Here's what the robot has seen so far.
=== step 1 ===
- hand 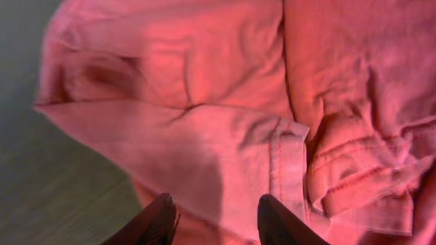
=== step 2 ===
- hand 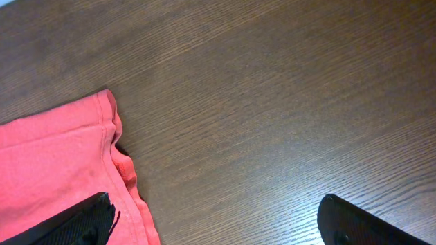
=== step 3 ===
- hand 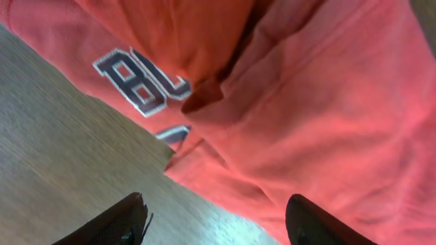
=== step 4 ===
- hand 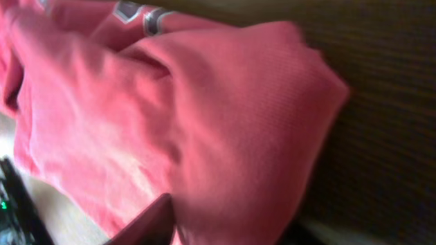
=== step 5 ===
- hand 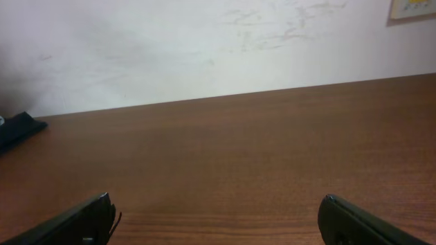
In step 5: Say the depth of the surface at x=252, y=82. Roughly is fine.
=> Around 60 centimeters.
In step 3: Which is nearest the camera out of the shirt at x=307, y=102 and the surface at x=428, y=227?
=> The shirt at x=307, y=102 is nearer the lens.
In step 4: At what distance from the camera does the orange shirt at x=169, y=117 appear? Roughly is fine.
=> Roughly 10 centimeters.
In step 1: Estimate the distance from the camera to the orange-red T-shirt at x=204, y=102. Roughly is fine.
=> Looks like 15 centimeters.
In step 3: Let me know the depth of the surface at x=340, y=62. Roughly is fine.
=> About 11 centimeters from the camera.
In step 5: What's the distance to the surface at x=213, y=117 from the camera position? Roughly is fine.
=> Roughly 53 centimeters from the viewpoint.
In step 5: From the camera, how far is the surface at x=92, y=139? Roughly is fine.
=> Its depth is about 52 centimeters.
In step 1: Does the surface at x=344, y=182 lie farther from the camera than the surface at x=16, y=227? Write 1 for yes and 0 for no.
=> 0
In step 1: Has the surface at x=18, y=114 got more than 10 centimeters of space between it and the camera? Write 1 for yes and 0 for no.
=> 1
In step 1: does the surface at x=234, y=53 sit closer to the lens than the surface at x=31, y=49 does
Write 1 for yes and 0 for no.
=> 1
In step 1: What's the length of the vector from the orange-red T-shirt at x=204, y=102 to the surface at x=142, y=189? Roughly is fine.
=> Best guess: 7 centimeters.
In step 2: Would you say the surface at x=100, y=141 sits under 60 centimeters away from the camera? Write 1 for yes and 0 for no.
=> 1
